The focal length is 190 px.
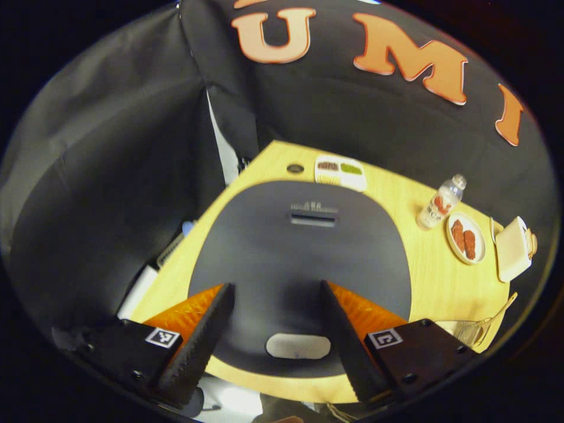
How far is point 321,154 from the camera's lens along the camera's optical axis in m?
0.691

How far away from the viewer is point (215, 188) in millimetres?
1286

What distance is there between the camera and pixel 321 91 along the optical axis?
0.516 meters

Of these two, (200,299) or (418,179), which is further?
(418,179)

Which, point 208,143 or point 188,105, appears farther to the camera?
point 208,143

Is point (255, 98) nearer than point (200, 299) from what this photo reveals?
No

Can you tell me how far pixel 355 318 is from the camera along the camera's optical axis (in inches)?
3.69

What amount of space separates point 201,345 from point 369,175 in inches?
25.94

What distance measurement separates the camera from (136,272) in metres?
0.707

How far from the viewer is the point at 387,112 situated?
1.486 feet

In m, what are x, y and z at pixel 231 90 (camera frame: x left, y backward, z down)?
(0.237, -0.712, -0.671)

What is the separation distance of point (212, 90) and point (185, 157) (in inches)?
16.44

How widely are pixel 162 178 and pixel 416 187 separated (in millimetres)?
1062

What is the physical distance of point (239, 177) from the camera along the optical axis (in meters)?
0.609

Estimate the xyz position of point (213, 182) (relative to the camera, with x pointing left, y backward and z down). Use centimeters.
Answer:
(46.9, -121.3, -22.8)

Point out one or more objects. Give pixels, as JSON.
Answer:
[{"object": "shut rice cooker", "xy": [301, 259]}]

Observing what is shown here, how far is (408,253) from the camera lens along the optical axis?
375mm

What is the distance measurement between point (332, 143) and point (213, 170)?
80.4cm
